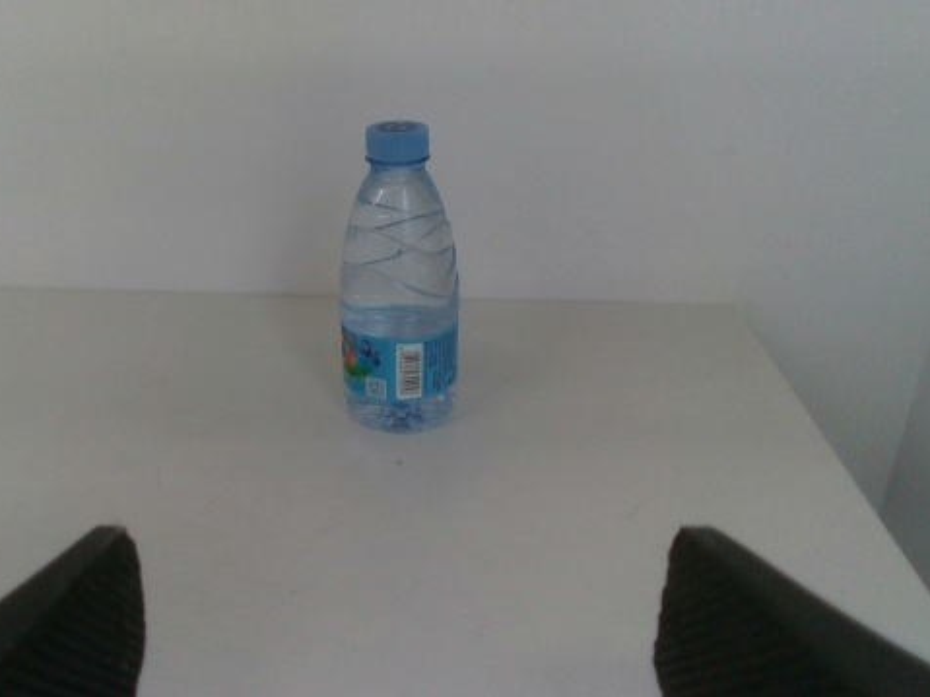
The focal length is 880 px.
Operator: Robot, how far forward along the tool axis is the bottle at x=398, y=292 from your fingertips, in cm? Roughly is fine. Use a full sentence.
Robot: The approach-axis offset between the TCP and the bottle at x=398, y=292 is 34 cm.
